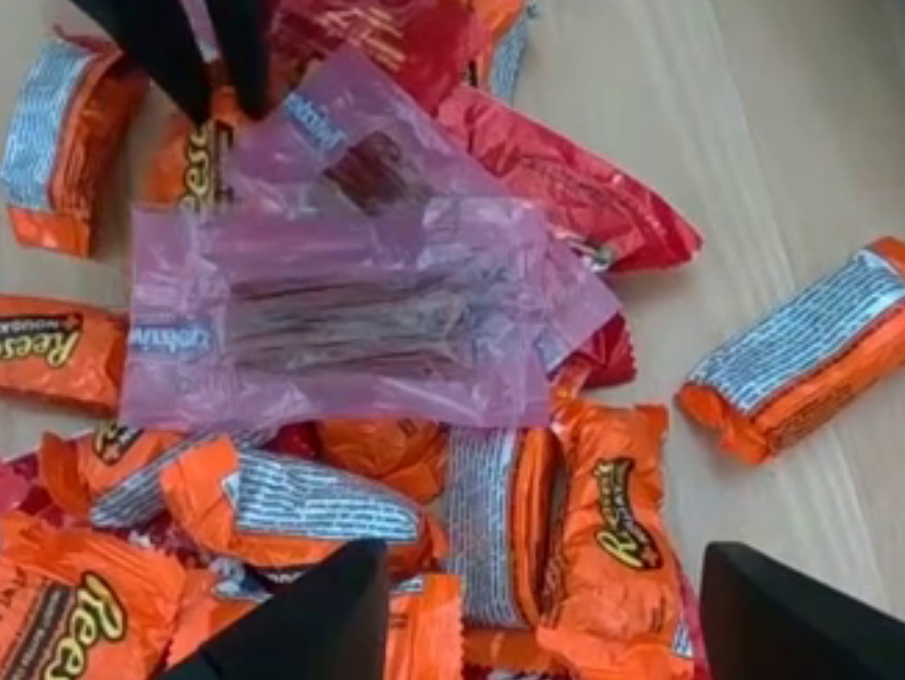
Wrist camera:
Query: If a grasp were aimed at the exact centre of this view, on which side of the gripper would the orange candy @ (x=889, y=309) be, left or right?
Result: right
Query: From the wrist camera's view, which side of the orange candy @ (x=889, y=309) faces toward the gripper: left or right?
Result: left
